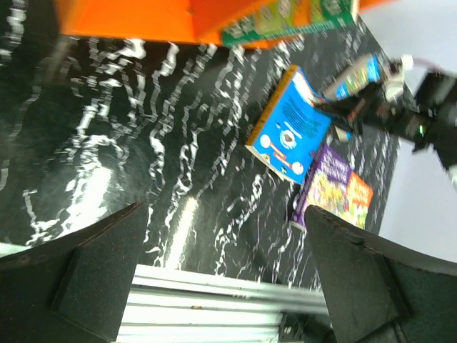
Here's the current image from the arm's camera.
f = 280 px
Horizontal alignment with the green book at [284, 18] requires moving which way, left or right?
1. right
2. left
1
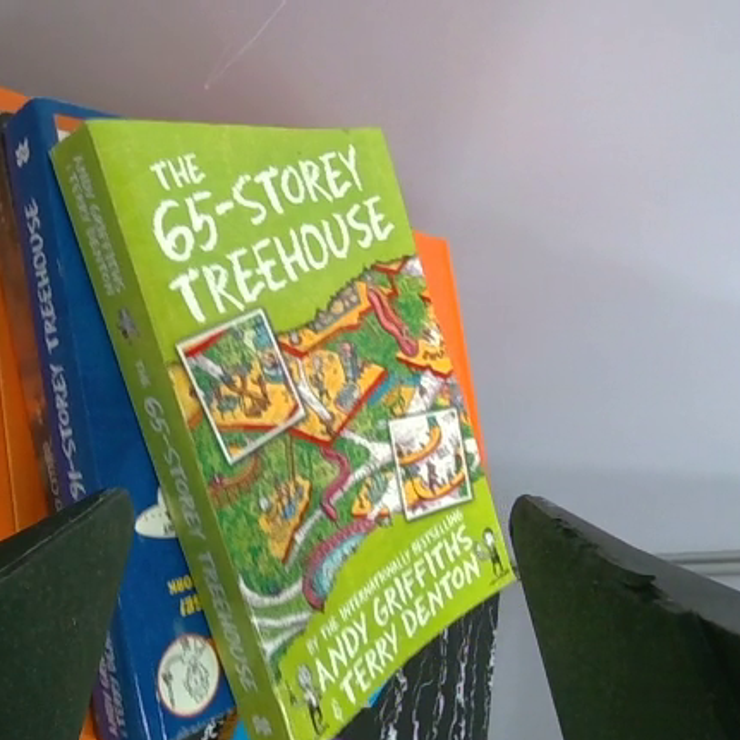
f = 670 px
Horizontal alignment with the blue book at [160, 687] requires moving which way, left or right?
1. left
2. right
1
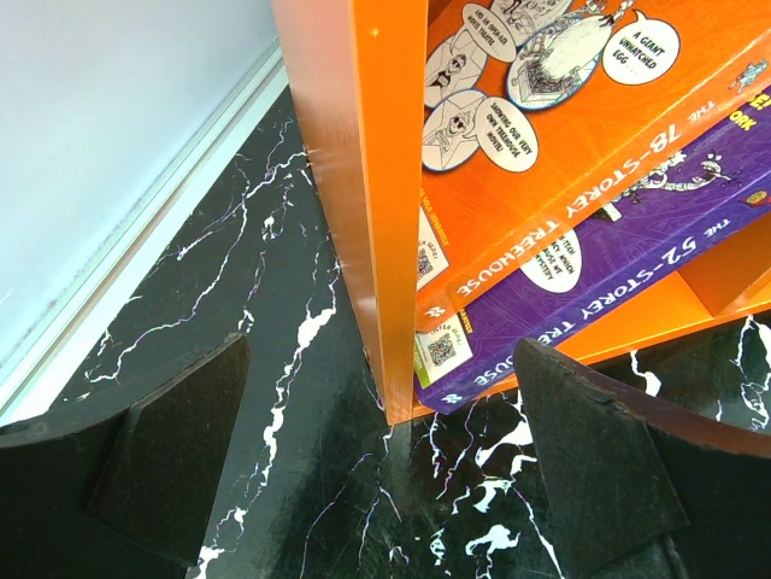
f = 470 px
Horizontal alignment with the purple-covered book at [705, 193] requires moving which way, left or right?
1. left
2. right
2
